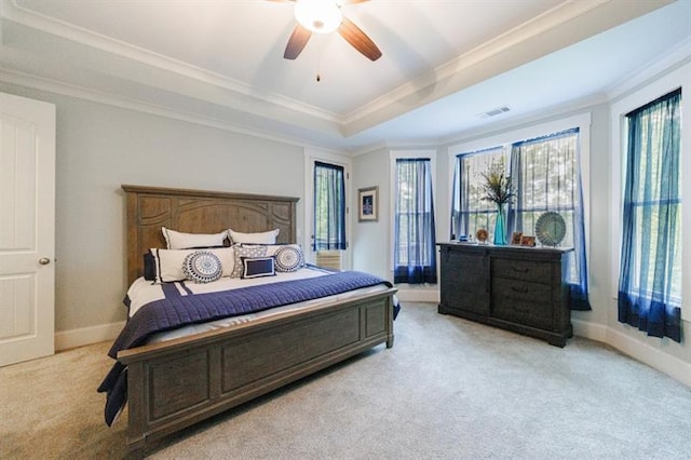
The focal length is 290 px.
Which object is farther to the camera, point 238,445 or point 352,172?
point 352,172

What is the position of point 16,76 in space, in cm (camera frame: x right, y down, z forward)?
(-296, -139, 262)

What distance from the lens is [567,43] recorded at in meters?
2.17

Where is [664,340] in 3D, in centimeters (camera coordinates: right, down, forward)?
(264, 92, 240)

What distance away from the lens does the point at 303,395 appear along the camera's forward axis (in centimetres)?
209

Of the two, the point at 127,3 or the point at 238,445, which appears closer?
the point at 238,445

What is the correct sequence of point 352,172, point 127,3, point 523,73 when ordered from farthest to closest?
point 352,172 > point 523,73 > point 127,3

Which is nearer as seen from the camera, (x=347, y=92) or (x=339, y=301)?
(x=339, y=301)

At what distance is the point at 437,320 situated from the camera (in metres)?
3.68

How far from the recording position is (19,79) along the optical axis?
8.65 feet

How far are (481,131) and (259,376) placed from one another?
3.95 m

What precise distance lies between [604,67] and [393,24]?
6.05ft

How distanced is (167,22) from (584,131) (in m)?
4.10

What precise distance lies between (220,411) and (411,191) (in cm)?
378

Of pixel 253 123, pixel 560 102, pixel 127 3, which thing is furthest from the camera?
pixel 253 123

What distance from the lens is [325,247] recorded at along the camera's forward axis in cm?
481

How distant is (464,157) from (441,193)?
622 mm

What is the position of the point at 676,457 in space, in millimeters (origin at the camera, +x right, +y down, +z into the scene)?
(1736, 1192, 1523)

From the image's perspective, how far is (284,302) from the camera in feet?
7.02

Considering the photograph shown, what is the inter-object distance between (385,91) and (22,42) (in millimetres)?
3241

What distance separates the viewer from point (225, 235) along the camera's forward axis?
350 centimetres

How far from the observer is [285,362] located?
212 cm

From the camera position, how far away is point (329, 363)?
236 centimetres
